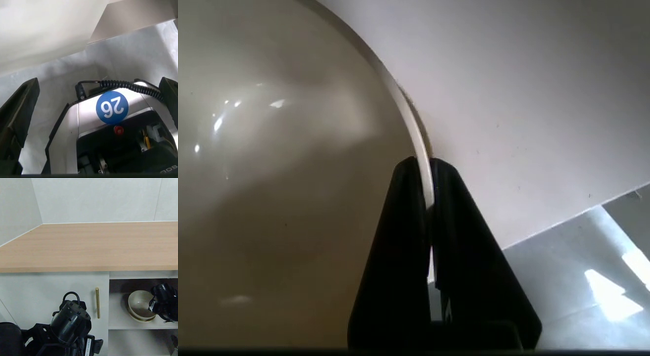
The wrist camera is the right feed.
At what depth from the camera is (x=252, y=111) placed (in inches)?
6.43

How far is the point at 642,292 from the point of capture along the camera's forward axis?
21.57 inches

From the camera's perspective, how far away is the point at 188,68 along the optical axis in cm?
14.5

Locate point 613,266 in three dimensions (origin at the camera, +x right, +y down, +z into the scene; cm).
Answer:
(33.3, 14.8, 54.9)

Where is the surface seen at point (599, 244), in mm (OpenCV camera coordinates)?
(309, 111, 547)

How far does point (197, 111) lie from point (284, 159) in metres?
0.05

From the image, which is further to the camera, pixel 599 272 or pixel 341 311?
pixel 599 272

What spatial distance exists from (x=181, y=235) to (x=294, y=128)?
78 mm

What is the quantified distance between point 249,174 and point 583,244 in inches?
21.44

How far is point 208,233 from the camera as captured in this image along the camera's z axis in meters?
0.16

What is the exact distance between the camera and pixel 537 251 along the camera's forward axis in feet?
1.83

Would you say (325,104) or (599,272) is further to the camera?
(599,272)

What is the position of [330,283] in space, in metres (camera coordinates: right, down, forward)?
(-0.043, 0.053, 0.160)

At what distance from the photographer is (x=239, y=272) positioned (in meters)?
0.16

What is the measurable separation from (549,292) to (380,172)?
0.52 metres

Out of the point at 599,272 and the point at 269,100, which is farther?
the point at 599,272

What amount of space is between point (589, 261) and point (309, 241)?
1.736 ft

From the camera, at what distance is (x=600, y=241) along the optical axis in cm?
54.7

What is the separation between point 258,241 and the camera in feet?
0.55

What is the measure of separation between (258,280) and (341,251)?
4.5 centimetres

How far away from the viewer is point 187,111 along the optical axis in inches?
6.08
